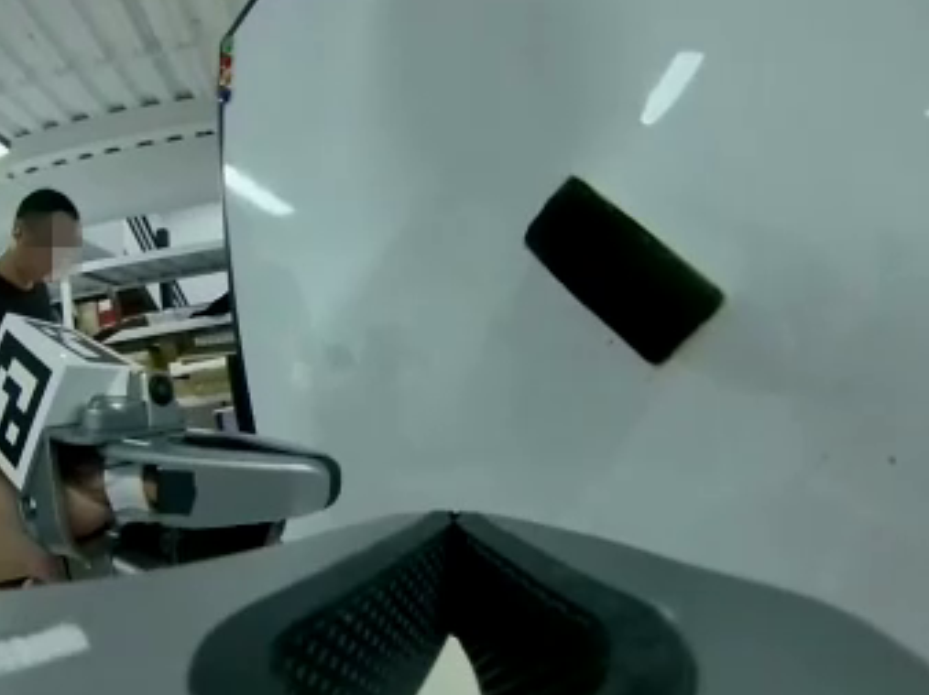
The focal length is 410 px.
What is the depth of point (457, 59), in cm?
32.0
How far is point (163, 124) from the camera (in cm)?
220.5
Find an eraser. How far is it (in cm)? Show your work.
Location: (625, 267)
Edges: (585, 308), (652, 234)
Span in pixels = sqrt((652 - 585)**2 + (308 - 234)**2) = 100 px
True span ~ 6.1 cm
Distance from the camera = focal length * true span / span in pixels = 410 * 6.1 / 100 = 25.0 cm
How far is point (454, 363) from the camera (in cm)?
33.4
